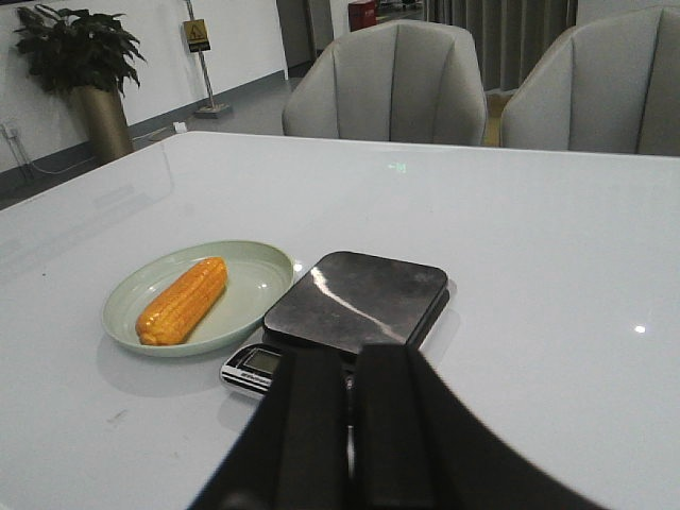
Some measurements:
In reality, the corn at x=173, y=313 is 4.5 centimetres wide.
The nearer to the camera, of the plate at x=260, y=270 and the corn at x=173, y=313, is the corn.
